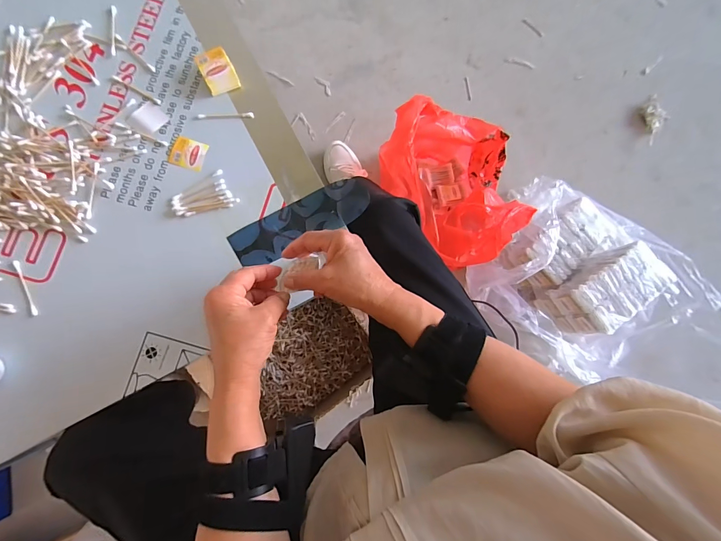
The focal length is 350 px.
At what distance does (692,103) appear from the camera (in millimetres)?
1056

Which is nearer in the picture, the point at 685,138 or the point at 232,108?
the point at 232,108

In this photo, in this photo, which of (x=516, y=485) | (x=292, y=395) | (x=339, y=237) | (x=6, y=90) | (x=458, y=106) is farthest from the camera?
(x=458, y=106)

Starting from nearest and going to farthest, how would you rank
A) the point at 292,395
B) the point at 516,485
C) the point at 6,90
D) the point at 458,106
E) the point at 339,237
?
the point at 516,485 → the point at 339,237 → the point at 6,90 → the point at 292,395 → the point at 458,106

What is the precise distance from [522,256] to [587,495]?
2.308ft

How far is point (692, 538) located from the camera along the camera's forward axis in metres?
0.172

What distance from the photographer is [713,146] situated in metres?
1.021

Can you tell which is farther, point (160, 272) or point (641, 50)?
point (641, 50)

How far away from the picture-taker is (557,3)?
1.013 metres

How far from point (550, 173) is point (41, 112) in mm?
1066

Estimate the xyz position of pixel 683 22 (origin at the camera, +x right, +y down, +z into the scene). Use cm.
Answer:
(99.2, -76.0, 105.8)

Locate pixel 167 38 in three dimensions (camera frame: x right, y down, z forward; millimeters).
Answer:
(-267, -321, 478)

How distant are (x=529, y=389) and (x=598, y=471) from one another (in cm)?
8.1

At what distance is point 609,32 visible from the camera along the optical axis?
1.033m

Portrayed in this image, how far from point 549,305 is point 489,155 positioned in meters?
0.386

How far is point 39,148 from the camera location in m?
0.441

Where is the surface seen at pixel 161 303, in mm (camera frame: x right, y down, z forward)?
(-266, 44, 462)

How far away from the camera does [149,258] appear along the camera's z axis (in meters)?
0.454

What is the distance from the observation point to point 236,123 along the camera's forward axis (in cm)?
47.3

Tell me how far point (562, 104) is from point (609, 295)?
60.2 centimetres

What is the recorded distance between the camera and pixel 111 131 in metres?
0.456

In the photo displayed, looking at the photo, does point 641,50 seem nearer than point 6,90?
No

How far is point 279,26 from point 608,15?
977 mm
